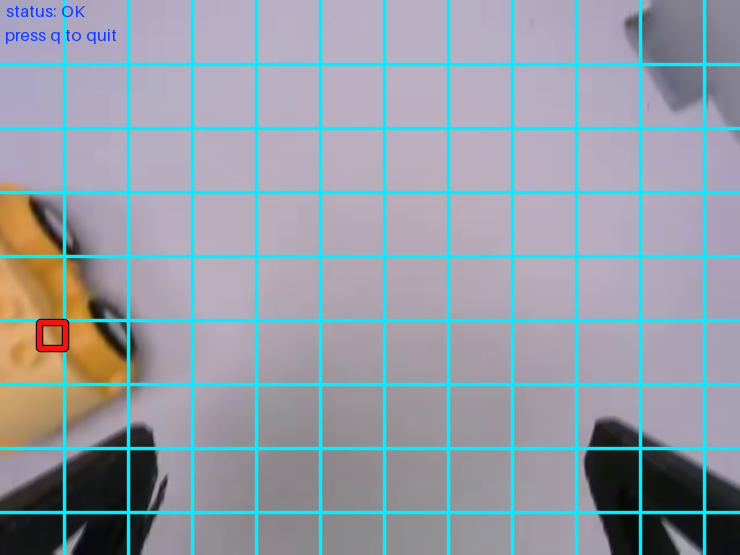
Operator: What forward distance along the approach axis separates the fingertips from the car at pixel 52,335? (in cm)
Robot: Around 6.2 centimetres.
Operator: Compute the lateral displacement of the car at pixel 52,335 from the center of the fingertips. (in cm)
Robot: 11.2 centimetres left.
